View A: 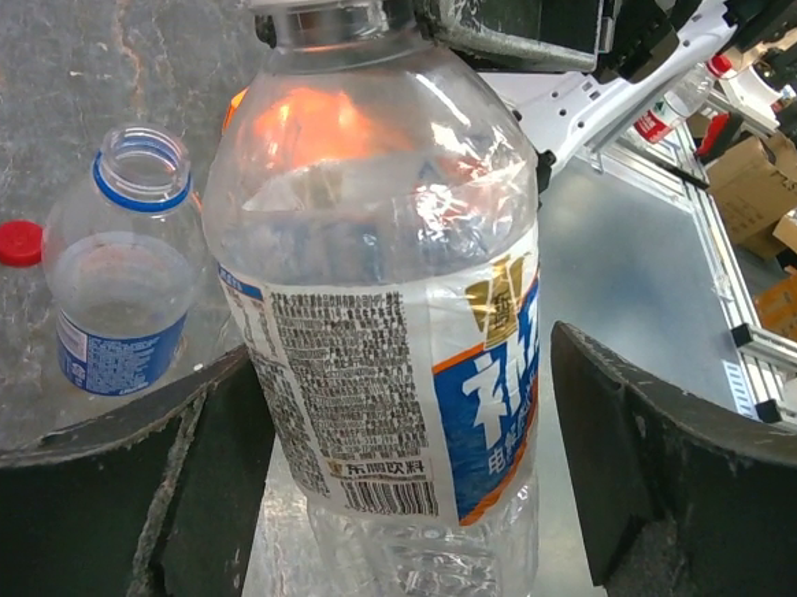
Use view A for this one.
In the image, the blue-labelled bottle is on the left.
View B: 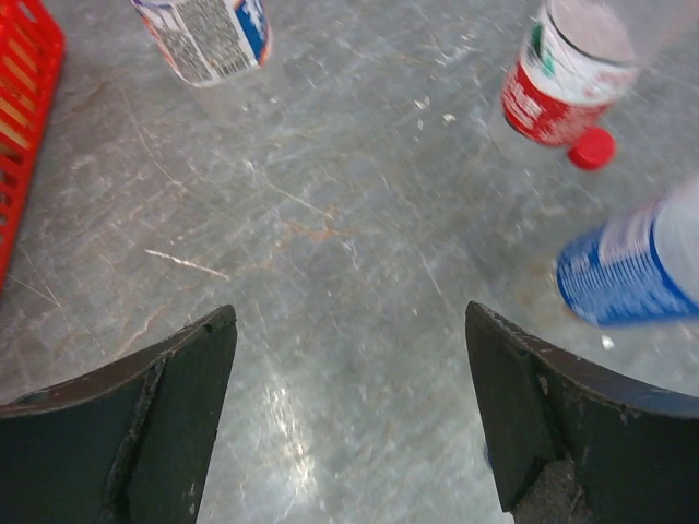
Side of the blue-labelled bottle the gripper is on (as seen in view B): left
